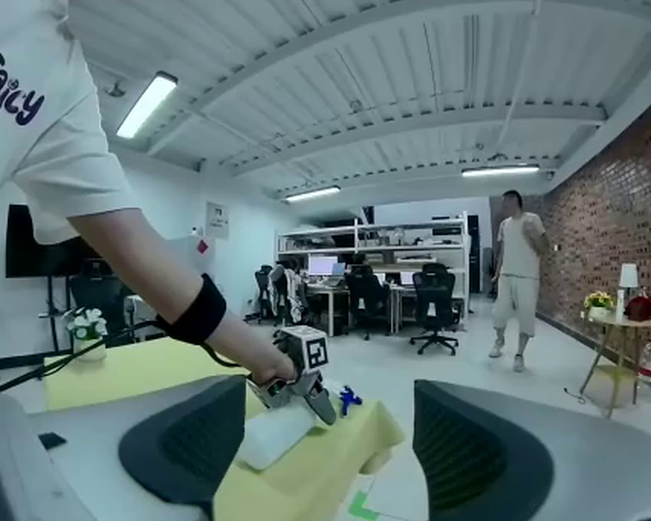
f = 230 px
Question: From where this photo was taken, how far away is point (254, 165) in feet? Round it. Use a full sentence.
Answer: Seen from the camera, point (254, 165) lies at a depth of 12 ft.

Question: Please verify whether the lens is less than 20 ft from point (379, 327). Yes or no?
Answer: Yes.

Question: Range to point (259, 312) in feet? Round it. Use a full sentence.
Answer: Relative to the camera, point (259, 312) sits at a depth of 15 ft.

